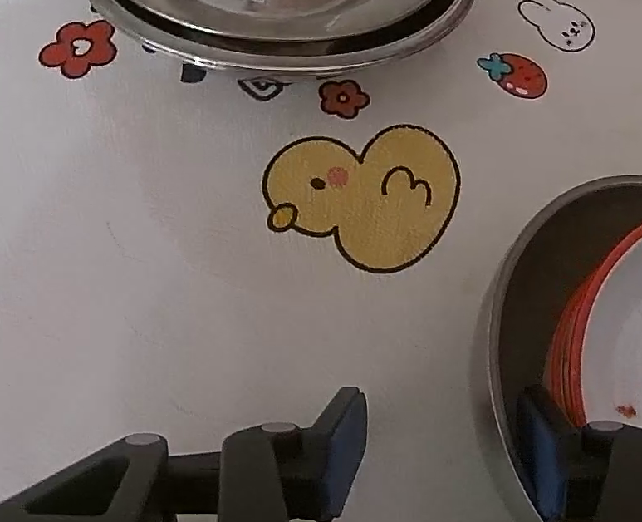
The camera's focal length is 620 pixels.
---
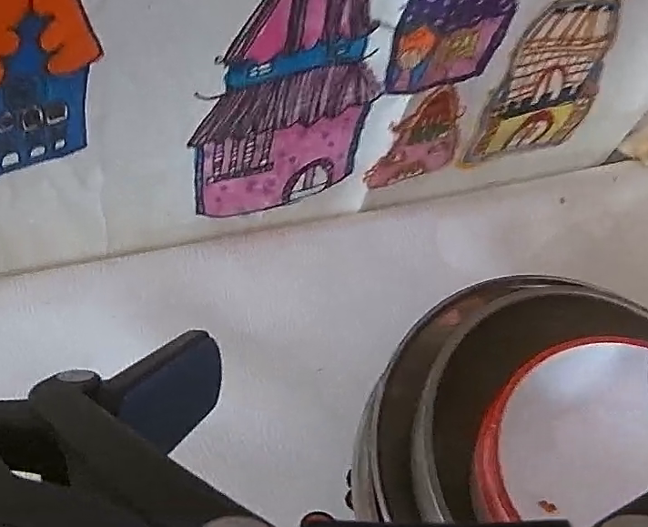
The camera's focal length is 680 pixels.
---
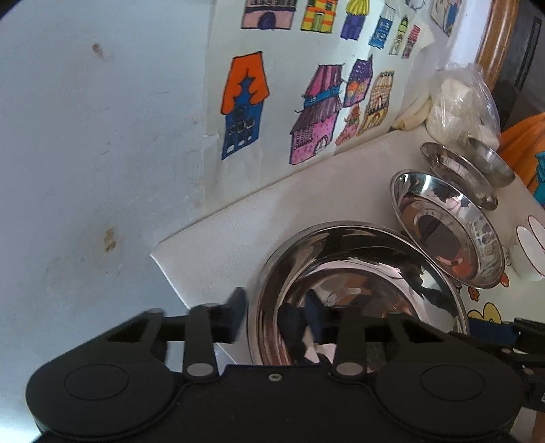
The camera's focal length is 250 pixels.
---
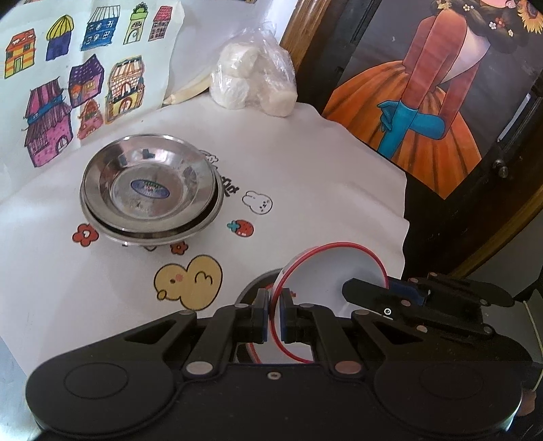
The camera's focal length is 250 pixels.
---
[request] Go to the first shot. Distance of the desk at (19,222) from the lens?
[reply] 7.5 inches
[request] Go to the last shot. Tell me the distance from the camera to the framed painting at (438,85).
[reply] 24.1 inches
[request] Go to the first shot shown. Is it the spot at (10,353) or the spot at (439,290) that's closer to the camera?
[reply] The spot at (10,353)
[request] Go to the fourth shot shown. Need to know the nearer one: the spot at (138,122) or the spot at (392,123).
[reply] The spot at (138,122)
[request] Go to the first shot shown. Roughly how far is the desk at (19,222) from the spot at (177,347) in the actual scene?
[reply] 2.8 inches
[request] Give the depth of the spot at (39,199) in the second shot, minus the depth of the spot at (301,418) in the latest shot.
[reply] 7.7 inches
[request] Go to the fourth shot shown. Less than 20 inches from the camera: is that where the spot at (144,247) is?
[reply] Yep
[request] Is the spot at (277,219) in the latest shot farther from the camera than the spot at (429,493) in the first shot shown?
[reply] Yep
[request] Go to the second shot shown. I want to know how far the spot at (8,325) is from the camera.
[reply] 9.5 inches
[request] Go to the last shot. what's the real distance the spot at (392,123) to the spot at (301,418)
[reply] 37.4 inches
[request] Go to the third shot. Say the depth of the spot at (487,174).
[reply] 13.0 inches
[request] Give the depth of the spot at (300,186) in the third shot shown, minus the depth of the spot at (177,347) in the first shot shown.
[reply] 2.9 inches
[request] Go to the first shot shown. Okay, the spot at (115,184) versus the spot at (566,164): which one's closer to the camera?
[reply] The spot at (115,184)
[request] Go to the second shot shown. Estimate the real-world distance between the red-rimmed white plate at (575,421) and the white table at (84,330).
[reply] 7.0 inches
